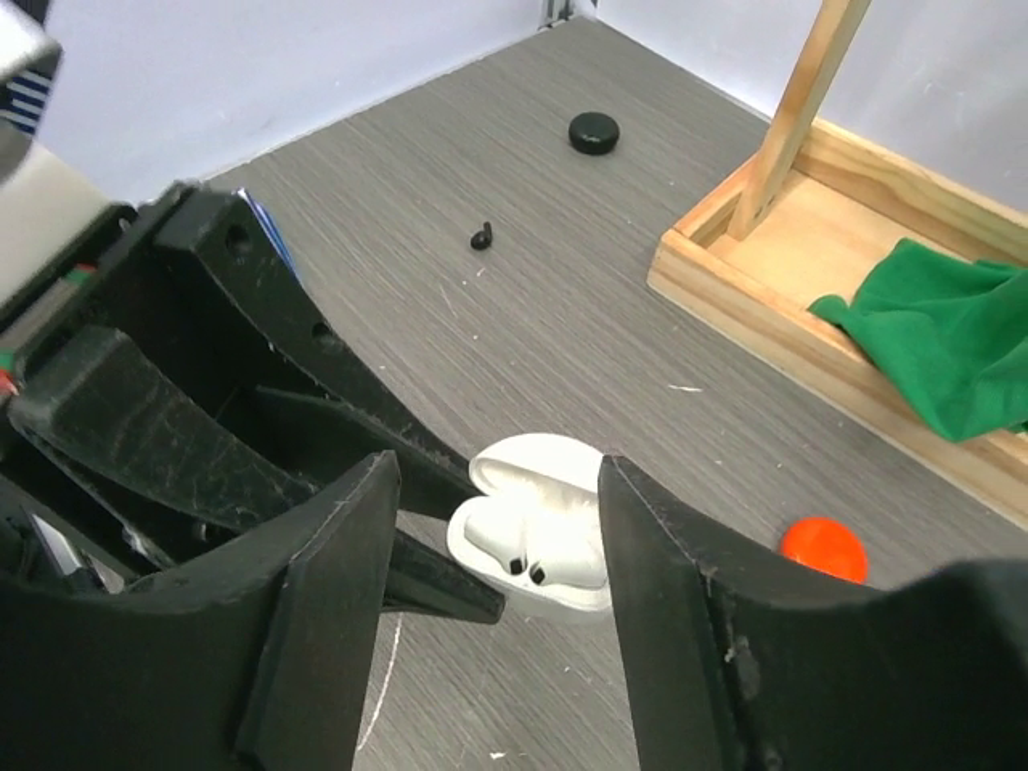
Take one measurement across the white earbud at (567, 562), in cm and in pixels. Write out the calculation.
Actual size ≈ 1.5 cm
Edges: (566, 585), (571, 526)
Apparent size = √((571 − 566)² + (585 − 526)²) = 59 px
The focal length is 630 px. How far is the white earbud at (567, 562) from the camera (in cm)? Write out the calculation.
Depth = focal length × actual size / apparent size = 630 × 1.5 / 59 = 16.0 cm
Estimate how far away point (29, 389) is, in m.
0.112
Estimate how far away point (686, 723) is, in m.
0.081
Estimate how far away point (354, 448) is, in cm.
17.8
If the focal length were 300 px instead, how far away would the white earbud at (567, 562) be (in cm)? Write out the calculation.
Depth = focal length × actual size / apparent size = 300 × 1.5 / 59 = 7.6 cm
